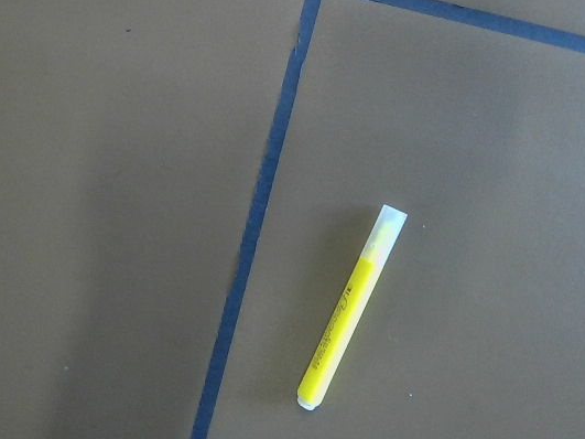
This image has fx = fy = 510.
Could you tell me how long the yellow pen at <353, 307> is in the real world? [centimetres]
About 13.5 centimetres.
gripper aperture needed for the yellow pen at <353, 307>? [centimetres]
About 1.6 centimetres.
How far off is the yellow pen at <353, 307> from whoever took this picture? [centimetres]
About 31.0 centimetres.
